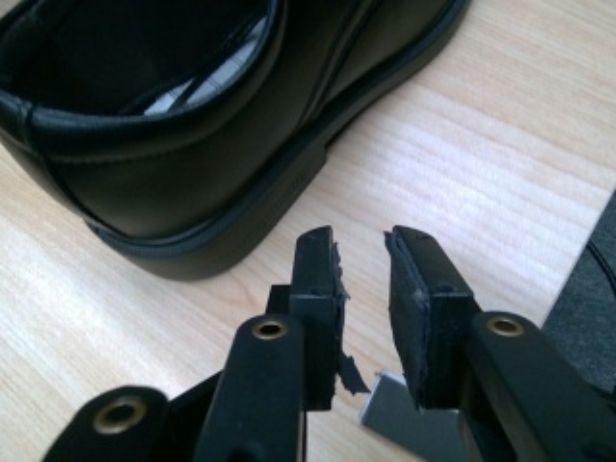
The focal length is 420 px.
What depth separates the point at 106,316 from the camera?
0.188 metres

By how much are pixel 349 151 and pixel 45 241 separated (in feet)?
0.500

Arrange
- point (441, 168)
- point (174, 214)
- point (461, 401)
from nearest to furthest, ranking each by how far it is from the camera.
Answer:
point (461, 401) < point (174, 214) < point (441, 168)

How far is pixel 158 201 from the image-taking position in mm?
133

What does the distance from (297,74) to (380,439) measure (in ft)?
0.440

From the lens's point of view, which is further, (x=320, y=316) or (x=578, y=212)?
(x=578, y=212)

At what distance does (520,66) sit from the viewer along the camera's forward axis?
19.5 centimetres

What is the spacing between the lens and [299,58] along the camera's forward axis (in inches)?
5.21

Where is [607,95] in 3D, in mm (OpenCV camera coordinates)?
(137, -62, 183)

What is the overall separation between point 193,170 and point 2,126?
48 millimetres

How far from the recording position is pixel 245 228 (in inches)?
6.59

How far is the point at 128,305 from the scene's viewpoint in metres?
0.189

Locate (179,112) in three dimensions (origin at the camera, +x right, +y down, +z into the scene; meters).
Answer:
(-0.034, -0.032, 0.113)

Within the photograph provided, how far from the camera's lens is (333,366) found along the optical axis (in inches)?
3.12

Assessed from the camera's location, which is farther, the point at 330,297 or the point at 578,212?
the point at 578,212

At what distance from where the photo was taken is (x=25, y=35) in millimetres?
129

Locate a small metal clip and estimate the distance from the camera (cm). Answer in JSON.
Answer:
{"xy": [393, 405], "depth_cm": 15.6}
